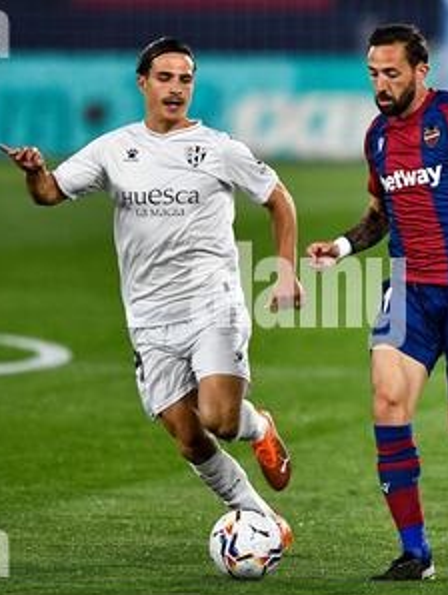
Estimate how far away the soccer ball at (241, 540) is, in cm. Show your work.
Opposite edges: (208, 544), (283, 544)
True size ≈ 29.9 cm
Apparent size = 283 - 208 = 75 px
Focal length ≈ 2490 px
Depth = focal length × true size / apparent size = 2490 × 29.9 / 75 = 992.7 cm
